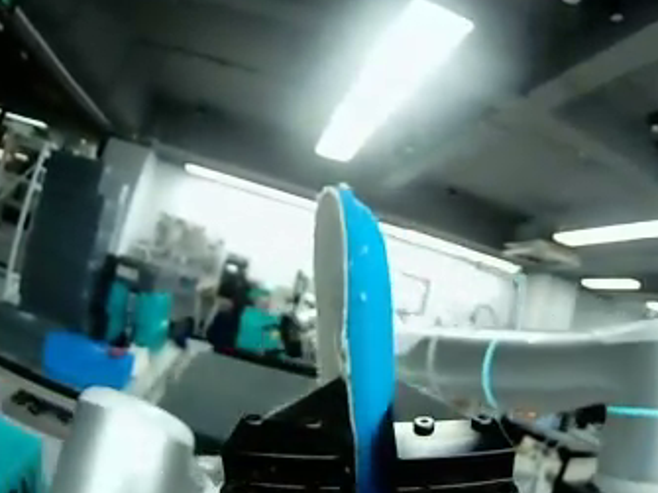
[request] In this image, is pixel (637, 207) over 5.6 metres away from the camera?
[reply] No
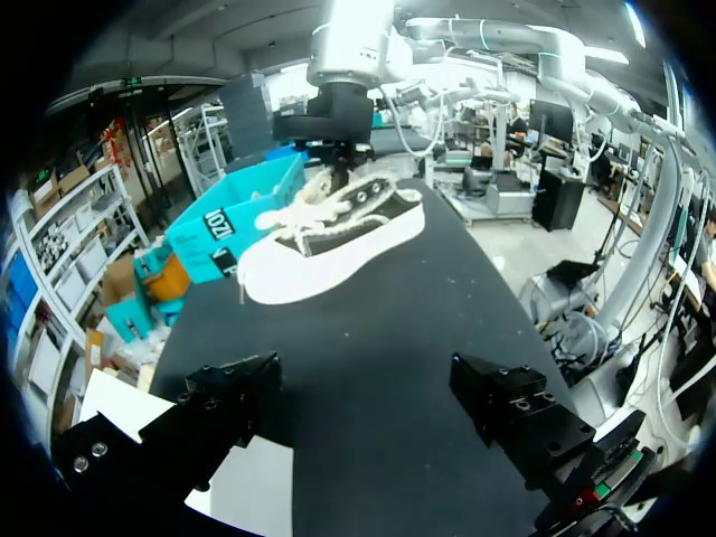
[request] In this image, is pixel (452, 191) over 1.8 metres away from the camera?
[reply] Yes
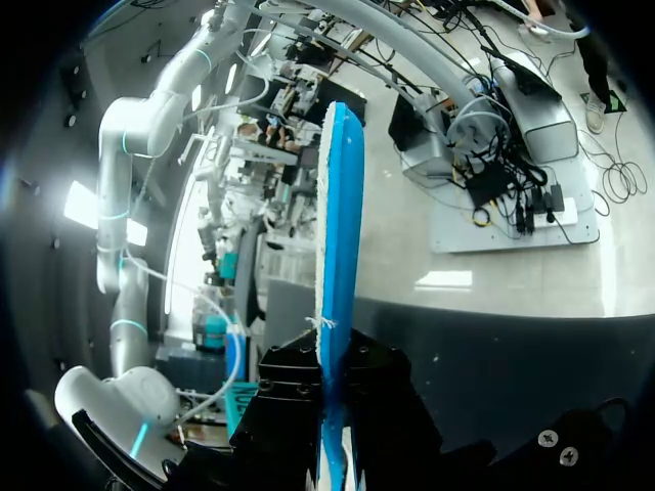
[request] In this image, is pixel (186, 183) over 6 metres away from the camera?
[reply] No
